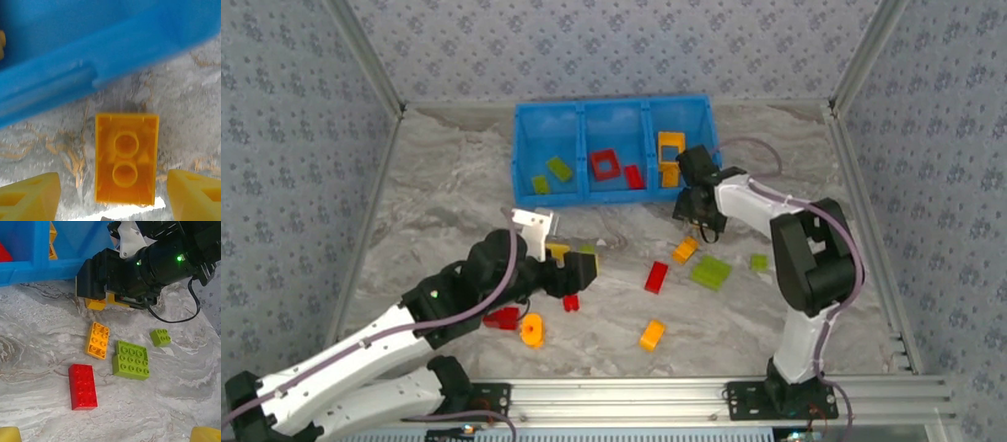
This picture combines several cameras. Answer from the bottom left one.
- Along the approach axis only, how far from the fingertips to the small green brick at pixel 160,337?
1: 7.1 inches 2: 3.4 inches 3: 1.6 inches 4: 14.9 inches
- 4: 14.9 inches
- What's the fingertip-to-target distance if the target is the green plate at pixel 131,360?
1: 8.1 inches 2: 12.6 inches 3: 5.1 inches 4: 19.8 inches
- 2: 12.6 inches
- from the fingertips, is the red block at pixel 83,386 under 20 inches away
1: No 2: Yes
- 2: Yes
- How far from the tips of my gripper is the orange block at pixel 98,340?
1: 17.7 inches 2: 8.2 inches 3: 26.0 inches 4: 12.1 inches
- 4: 12.1 inches
